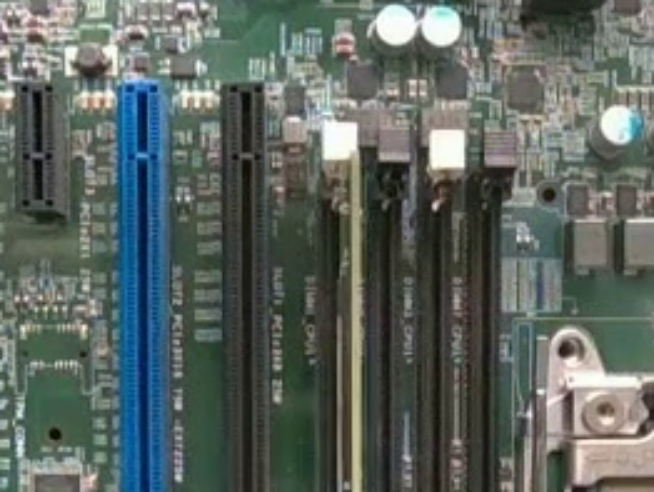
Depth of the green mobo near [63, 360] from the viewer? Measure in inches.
Roughly 8.0 inches
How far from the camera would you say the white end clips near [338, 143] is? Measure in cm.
Roughly 19.2 centimeters
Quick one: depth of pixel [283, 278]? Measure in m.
Roughly 0.208 meters
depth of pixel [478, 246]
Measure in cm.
Roughly 20.9 centimeters
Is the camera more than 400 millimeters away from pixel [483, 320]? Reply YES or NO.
NO
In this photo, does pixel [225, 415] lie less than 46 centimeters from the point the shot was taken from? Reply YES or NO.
YES
